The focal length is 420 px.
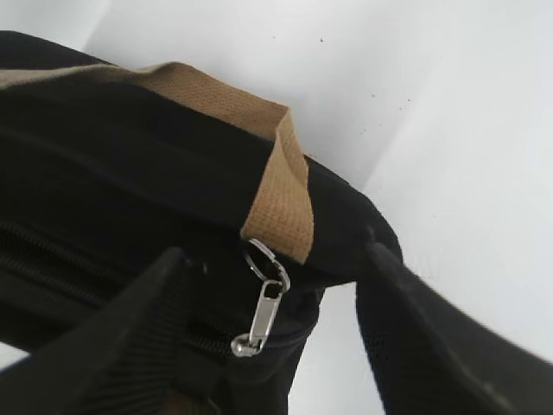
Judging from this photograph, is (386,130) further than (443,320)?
Yes

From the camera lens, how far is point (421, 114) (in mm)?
312

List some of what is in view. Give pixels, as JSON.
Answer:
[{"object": "zipper", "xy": [52, 251]}]

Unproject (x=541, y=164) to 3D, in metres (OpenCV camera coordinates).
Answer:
(0.194, -0.020, 0.316)

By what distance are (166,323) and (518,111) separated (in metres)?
0.306

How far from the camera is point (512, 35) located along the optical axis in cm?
30.1

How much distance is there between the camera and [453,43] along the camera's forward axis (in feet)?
1.004

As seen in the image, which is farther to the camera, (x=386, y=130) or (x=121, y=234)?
(x=386, y=130)

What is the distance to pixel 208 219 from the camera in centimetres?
14.9

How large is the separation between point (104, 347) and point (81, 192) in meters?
0.092

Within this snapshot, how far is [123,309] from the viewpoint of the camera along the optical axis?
0.085m

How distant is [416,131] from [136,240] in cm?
23.0

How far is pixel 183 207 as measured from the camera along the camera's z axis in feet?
0.491

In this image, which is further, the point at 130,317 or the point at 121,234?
the point at 121,234

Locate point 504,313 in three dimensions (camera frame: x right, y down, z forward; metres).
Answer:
(0.174, 0.094, 0.330)

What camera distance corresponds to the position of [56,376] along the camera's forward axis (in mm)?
64

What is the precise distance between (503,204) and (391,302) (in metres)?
0.272

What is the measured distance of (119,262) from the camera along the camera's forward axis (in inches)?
6.00
